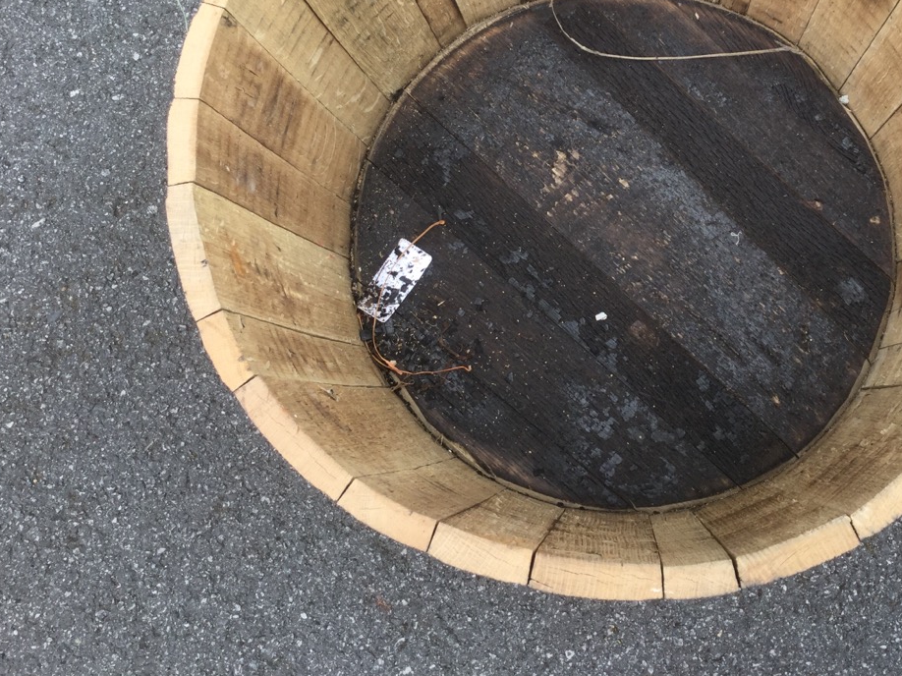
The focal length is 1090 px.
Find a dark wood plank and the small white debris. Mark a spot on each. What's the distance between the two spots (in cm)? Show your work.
Dark wood plank: at (632, 244), depth ≈ 104.3 cm
Small white debris: at (394, 280), depth ≈ 104.8 cm
Gap in the image plane ≈ 23.2 cm
Depth gap = 104.8 - 104.3 = 0.5 cm
Distance = √(gap in the image plane² + depth gap²) = √(23.2² + 0.5²) = 23.2 cm
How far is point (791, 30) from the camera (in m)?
1.067
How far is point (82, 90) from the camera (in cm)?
123.0
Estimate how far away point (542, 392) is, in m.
1.026
